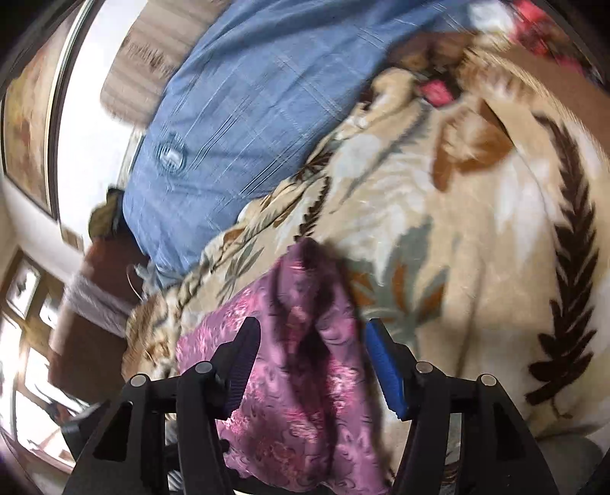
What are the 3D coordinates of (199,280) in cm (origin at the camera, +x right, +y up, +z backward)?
(-31.2, -5.6, -62.1)

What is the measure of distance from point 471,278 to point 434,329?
46 millimetres

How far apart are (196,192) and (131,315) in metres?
0.603

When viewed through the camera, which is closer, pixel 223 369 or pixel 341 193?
pixel 223 369

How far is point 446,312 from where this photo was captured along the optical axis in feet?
0.438

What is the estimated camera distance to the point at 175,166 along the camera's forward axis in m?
0.532

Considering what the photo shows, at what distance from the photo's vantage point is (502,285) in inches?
4.52

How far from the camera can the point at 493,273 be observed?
4.74 inches

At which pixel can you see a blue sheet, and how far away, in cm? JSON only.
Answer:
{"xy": [244, 96], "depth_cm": 38.5}

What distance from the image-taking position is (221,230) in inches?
24.36

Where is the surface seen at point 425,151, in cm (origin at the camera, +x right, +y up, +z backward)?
(12.8, 11.9, -21.4)

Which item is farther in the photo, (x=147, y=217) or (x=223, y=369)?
(x=147, y=217)

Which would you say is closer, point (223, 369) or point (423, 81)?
point (223, 369)

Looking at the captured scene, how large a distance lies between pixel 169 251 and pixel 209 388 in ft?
2.639

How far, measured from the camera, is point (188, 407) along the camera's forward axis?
5.3cm

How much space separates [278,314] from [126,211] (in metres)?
0.912

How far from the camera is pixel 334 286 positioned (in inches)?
8.29

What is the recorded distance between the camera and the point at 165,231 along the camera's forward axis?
27.01 inches

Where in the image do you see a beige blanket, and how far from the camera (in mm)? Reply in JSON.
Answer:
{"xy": [477, 235], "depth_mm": 127}
